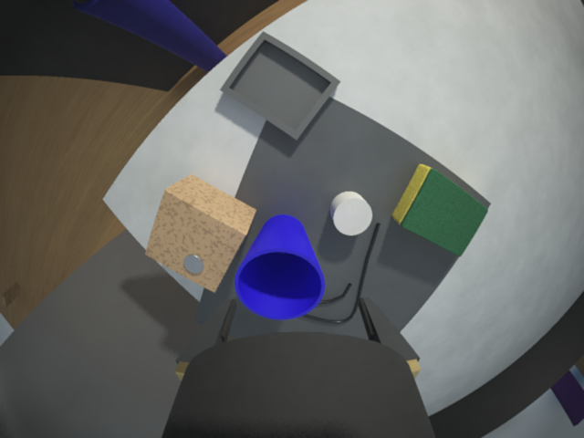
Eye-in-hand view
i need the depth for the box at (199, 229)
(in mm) approx. 211 millimeters
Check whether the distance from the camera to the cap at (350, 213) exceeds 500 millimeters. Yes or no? no
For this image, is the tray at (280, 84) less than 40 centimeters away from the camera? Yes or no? yes
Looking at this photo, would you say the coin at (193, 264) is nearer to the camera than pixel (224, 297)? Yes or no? yes
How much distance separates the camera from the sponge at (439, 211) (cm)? approx. 23.9 centimeters
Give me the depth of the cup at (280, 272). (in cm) approx. 26.1 centimeters
